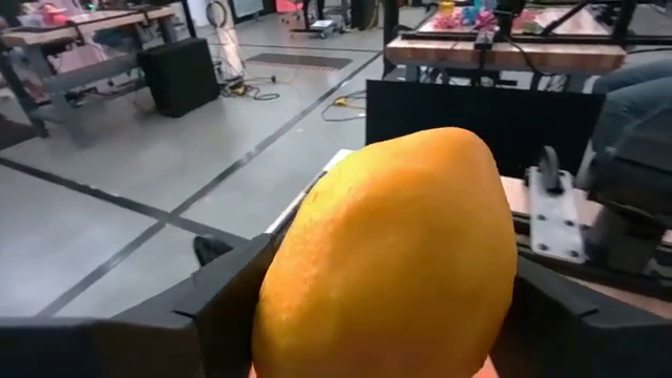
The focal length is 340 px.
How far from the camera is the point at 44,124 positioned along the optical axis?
2.94 m

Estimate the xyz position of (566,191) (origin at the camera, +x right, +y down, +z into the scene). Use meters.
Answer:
(0.308, -0.001, 0.455)

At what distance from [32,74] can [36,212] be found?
4.462ft

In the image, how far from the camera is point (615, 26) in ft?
3.81

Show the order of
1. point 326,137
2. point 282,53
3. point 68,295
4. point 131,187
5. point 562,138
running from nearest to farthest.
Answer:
point 562,138
point 68,295
point 131,187
point 326,137
point 282,53

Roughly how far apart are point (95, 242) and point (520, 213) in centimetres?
203.5

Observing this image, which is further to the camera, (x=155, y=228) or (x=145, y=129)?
(x=145, y=129)

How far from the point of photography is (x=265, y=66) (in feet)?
13.58

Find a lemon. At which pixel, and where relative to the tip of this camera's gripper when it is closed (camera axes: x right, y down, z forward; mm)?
(389, 257), offset (0, -6, -41)

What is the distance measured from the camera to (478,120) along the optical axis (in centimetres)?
130.1

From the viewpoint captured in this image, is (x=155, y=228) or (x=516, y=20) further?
(x=155, y=228)

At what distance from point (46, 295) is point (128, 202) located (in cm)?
66.7

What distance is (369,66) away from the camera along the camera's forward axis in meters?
3.81

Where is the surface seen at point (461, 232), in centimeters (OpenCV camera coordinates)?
(2.5, 0.8, 7.0)

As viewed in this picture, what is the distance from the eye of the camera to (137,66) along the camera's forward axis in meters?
3.02

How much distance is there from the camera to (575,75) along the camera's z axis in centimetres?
114.3

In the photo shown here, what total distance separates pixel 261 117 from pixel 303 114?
365mm

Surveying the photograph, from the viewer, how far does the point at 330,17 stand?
205.65 inches
